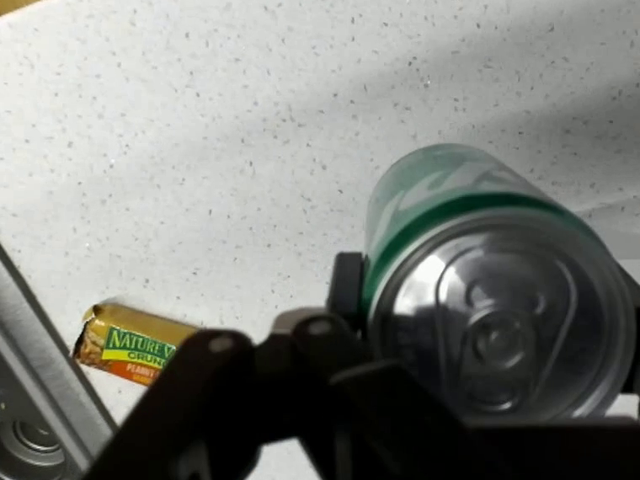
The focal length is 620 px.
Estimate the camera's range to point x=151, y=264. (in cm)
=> Approx. 37.6 cm
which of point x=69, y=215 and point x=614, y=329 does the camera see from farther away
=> Point x=69, y=215
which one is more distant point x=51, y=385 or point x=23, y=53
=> Point x=51, y=385
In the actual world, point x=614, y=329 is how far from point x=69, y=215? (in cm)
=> Approx. 32.0 cm
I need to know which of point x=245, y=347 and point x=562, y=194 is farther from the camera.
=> Point x=562, y=194
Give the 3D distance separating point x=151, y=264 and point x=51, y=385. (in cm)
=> Approx. 11.1 cm
